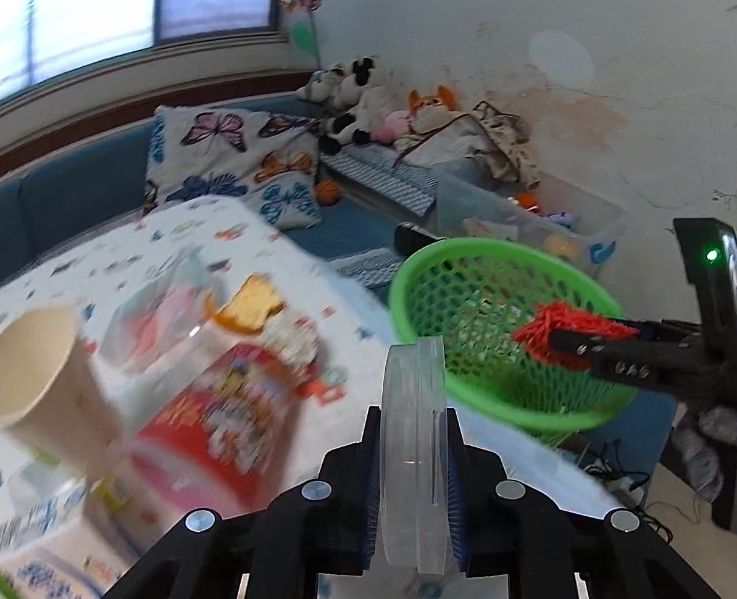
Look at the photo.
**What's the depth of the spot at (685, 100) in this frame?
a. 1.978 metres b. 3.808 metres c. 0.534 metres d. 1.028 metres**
c

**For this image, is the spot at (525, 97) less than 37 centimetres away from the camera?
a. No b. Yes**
a

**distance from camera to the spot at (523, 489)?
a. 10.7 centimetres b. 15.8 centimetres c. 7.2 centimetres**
c

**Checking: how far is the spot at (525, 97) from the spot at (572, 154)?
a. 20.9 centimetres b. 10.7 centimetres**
a

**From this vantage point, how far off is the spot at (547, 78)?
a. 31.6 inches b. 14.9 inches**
a

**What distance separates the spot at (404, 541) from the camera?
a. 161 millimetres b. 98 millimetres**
b

